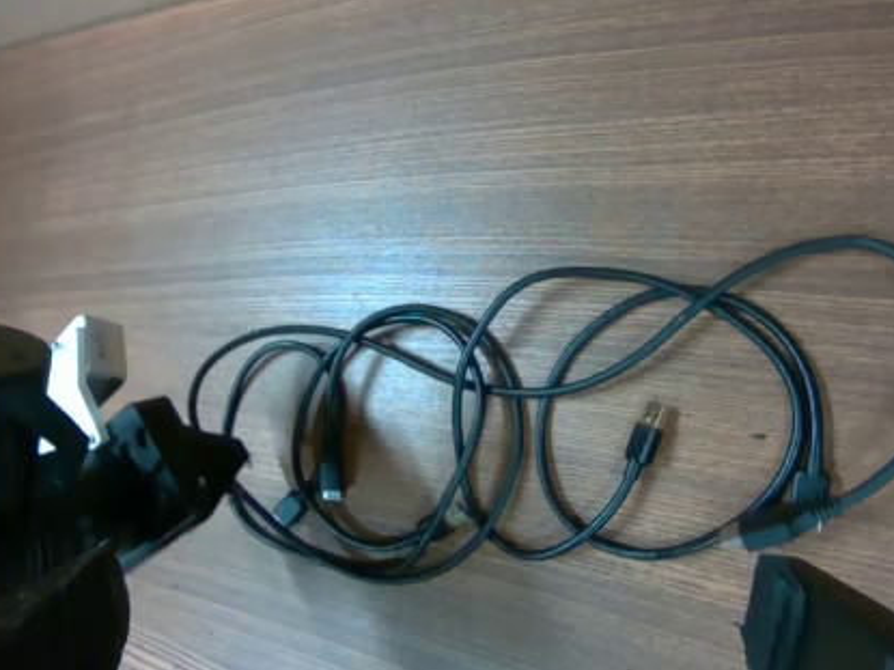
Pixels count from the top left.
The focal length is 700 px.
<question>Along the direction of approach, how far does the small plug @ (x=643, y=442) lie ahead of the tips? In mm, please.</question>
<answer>Ignoring sideways offset, the small plug @ (x=643, y=442) is ahead of the fingertips along the tool axis by 223 mm.</answer>
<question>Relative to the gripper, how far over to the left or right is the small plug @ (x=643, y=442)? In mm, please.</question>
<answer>The lateral move that lines the hand up with the small plug @ (x=643, y=442) is 96 mm to the right.</answer>
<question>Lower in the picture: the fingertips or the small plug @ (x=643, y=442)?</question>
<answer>In the picture, the fingertips appear lower than the small plug @ (x=643, y=442).</answer>
